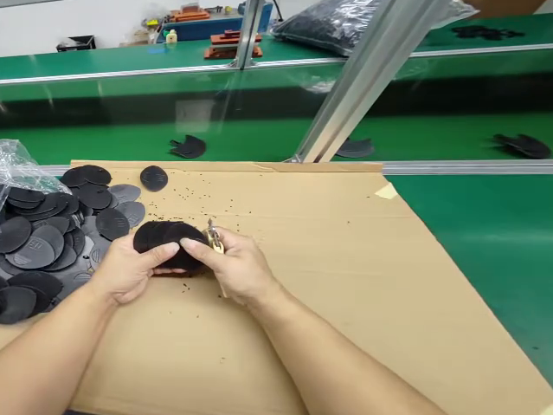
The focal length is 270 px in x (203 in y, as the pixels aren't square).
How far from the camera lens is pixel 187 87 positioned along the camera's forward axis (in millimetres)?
1505

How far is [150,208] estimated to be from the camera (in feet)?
1.416

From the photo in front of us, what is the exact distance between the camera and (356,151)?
63.4 cm

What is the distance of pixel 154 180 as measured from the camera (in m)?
0.461

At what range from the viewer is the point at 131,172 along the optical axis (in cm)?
46.2

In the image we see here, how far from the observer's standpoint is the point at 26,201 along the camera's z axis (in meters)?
0.319

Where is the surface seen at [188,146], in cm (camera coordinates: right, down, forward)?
(-15.7, -16.1, 55.3)

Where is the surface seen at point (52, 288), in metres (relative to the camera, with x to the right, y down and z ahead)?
(-0.258, 0.148, 0.287)

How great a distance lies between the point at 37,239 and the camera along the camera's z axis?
0.940 feet

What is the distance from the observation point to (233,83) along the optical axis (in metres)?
0.967

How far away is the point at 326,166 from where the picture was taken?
56.5cm
